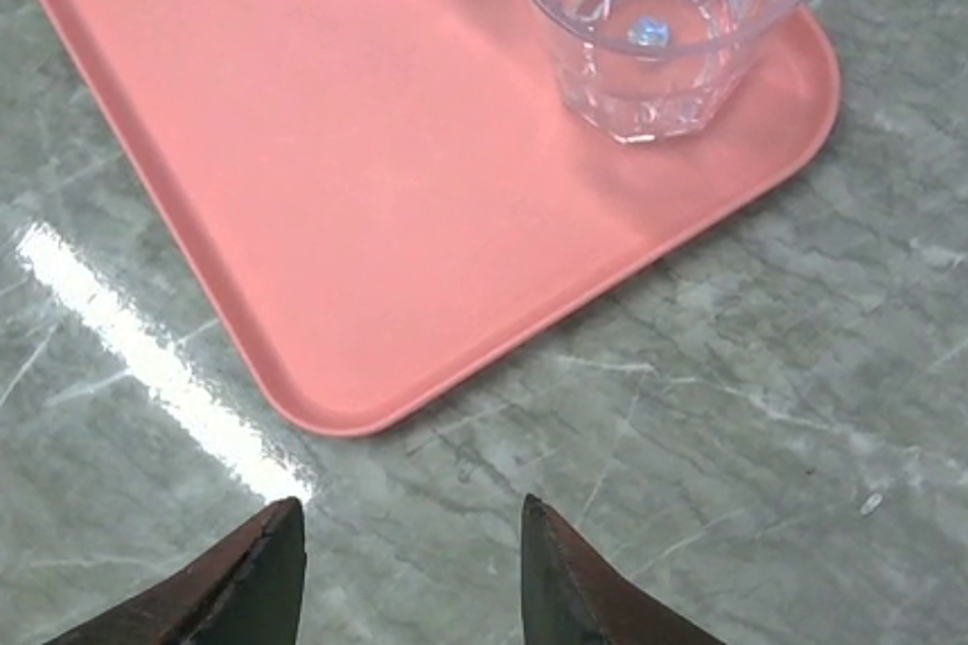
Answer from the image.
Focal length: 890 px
How far past the fingertips, in the pointing direction, is the tray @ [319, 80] (cm)?
~21.8 centimetres.
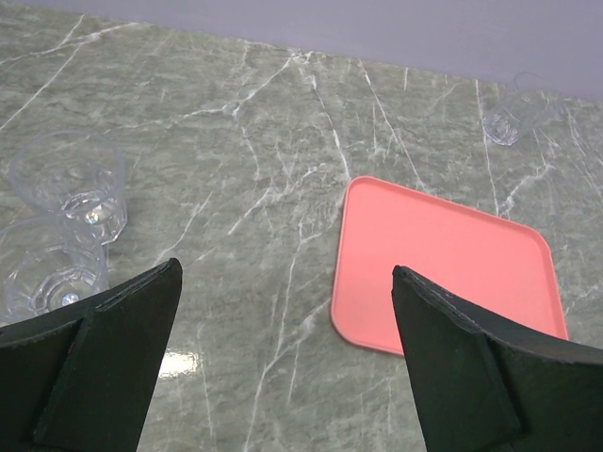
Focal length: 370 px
How far past the fingertips, in the pointing direction, is the tray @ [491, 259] (cm)?
~20.2 centimetres.
